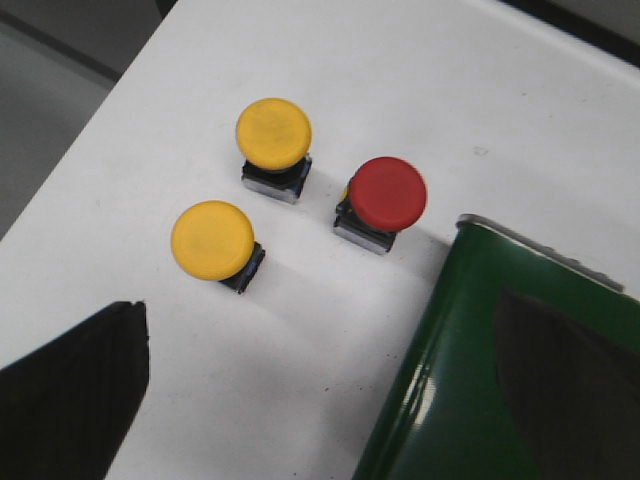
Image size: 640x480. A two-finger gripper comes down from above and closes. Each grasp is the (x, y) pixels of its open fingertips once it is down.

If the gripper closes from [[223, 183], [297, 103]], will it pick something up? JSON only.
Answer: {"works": true}

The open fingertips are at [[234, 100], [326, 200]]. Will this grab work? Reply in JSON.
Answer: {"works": true}

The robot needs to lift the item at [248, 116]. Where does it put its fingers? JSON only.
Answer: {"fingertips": [[221, 157], [328, 150]]}

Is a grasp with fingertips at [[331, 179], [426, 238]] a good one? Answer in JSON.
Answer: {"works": true}

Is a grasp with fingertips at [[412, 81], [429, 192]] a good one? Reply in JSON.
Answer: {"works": false, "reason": "finger_hits_object"}

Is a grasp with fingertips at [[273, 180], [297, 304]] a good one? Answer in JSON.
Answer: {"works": false, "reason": "slips"}

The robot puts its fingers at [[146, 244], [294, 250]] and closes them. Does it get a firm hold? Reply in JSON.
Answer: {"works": true}

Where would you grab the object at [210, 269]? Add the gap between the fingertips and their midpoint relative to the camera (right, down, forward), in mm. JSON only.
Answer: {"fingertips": [[170, 285], [268, 216]], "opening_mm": 61, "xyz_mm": [-53, 17, 258]}

